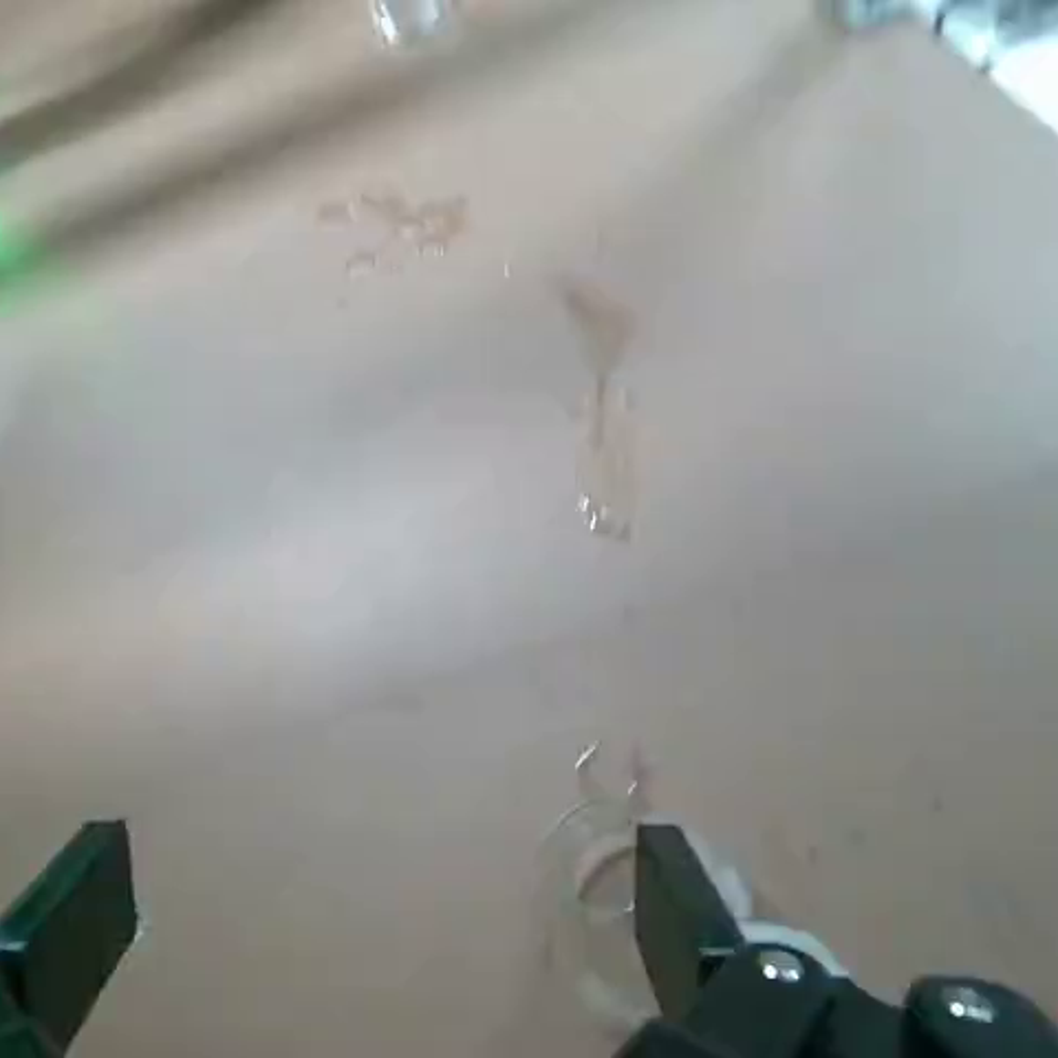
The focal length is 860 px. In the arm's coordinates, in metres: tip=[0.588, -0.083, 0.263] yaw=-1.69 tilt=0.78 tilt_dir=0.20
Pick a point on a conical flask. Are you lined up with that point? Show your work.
Conical flask: pixel (602, 895)
Where the gripper would land if it went straight down: (605, 996)
Offset right in the image ≈ 0.003 m
Offset up in the image ≈ 0.040 m
Image right, in the arm's axes = (cos(yaw), sin(yaw)) = (cos(-1.69), sin(-1.69)) = (-0.119, -0.993)
Image up, in the arm's axes = (-sin(yaw), cos(yaw)) = (0.993, -0.119)
Move = offset right × image right + offset up × image up = 0.003 × (-0.119, -0.993) + 0.040 × (0.993, -0.119) = (0.039, -0.008) m
Goal = tip + move = (0.588, -0.083) + (0.039, -0.008) = (0.627, -0.091) m
Distance to move = √(0.039² + (-0.008)²) = 0.040 m
Lined up (within 0.02 m)? 0.040 ≥ 0.02, so no
